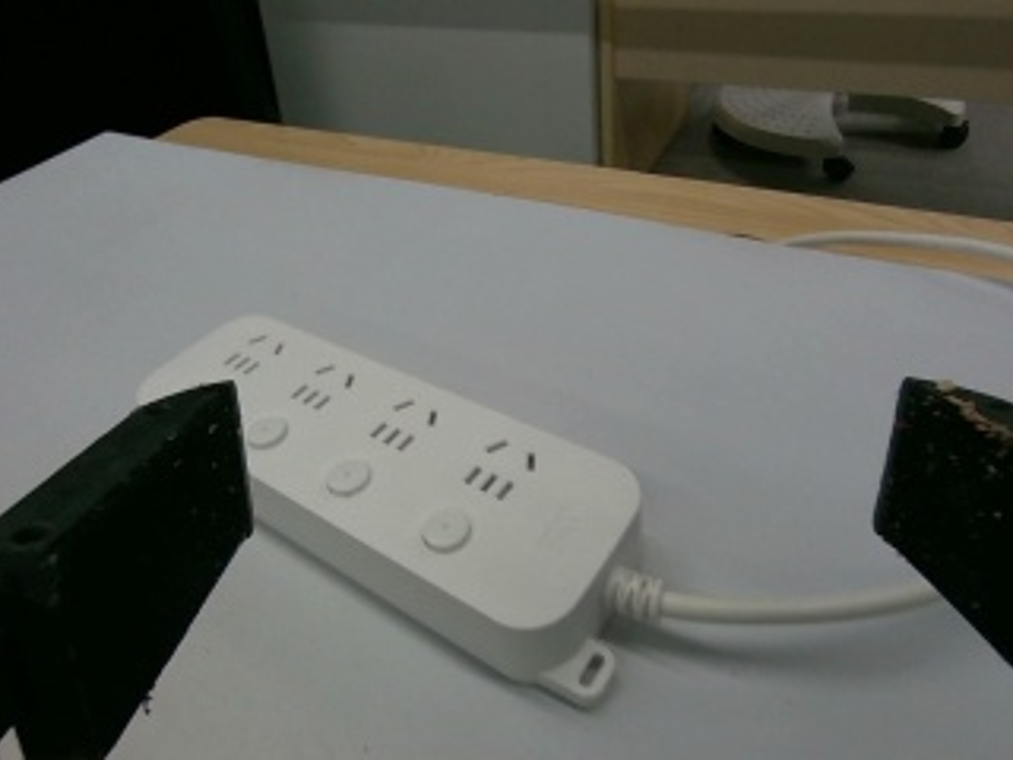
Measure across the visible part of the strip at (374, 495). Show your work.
True size ≈ 7.3 cm
Endpoints: (338, 568), (430, 384)
Size in the image = √((430 − 338)² + (568 − 384)²) = 206 px
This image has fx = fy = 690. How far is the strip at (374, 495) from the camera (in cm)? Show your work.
Distance from the camera = focal length × true size ÷ size in the image = 690 × 7.3 ÷ 206 = 24.5 cm
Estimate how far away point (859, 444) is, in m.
0.26
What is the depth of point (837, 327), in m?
0.31
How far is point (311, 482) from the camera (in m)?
0.23
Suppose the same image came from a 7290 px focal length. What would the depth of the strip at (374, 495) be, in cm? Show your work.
Distance from the camera = focal length × true size ÷ size in the image = 7290 × 7.3 ÷ 206 = 258.3 cm
